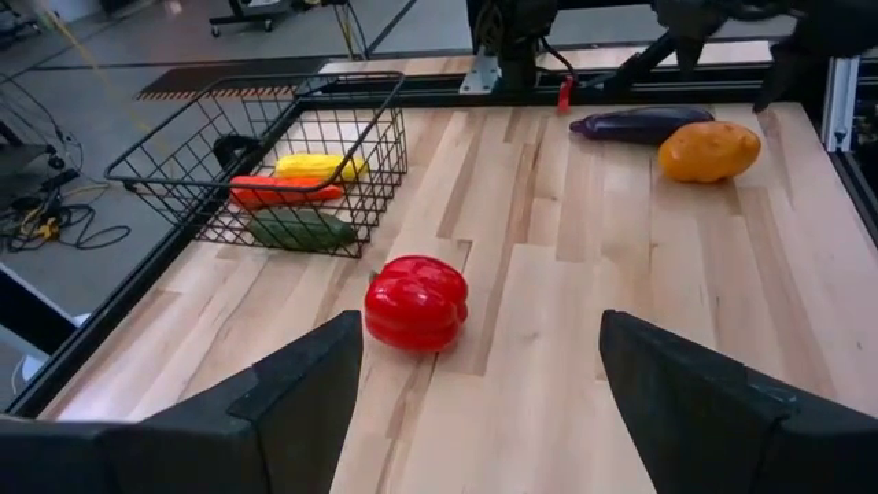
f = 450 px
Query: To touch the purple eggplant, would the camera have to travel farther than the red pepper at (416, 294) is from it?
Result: yes
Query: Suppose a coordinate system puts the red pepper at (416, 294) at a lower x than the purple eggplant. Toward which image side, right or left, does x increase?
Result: right
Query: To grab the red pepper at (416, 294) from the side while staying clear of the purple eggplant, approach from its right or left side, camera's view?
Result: left
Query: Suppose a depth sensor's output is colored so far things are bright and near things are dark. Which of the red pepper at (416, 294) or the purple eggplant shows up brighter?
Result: the purple eggplant
